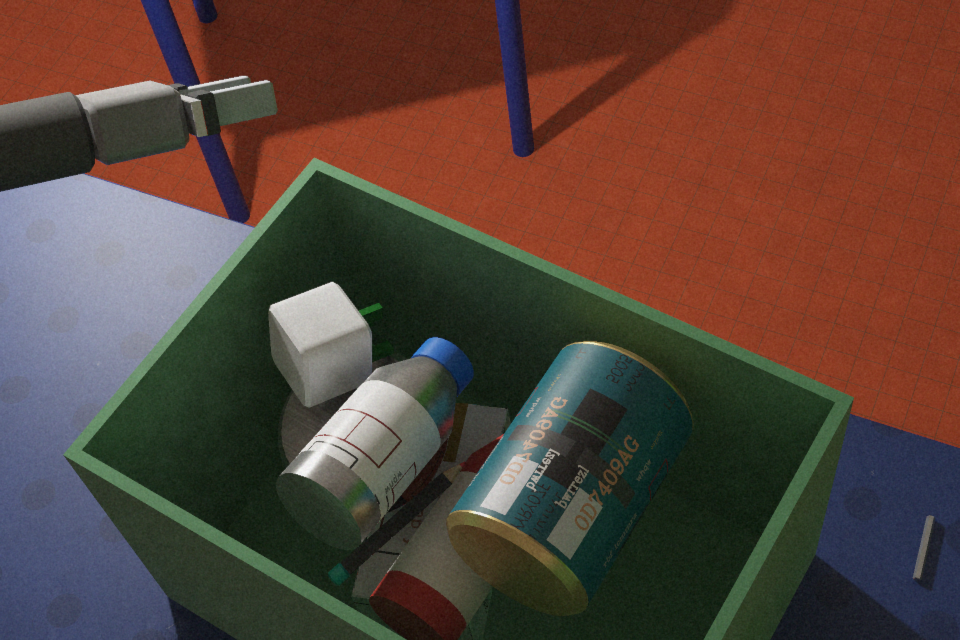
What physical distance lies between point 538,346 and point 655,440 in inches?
4.87

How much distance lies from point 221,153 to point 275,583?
3.808 feet

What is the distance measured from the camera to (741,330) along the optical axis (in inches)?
64.79

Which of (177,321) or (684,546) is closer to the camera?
(177,321)

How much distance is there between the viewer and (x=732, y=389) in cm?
66.3

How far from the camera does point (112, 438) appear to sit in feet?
2.18

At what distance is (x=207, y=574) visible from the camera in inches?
26.53

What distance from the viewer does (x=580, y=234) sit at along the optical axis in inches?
68.74

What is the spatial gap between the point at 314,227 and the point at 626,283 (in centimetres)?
98.7

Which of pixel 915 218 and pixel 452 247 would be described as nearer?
pixel 452 247

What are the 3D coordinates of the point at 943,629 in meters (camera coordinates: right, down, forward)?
(0.243, 0.162, 0.733)

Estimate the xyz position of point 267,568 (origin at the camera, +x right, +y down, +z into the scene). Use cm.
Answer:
(-9.2, 10.7, 60.4)

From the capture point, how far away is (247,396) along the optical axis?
2.492 feet

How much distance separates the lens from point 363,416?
25.36 inches

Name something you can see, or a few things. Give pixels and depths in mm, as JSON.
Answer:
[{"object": "pencil", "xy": [394, 525], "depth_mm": 680}, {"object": "plug", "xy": [324, 343], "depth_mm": 678}]

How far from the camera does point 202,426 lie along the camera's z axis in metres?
0.73

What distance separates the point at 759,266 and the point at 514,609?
1.01m

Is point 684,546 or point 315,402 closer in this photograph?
point 315,402
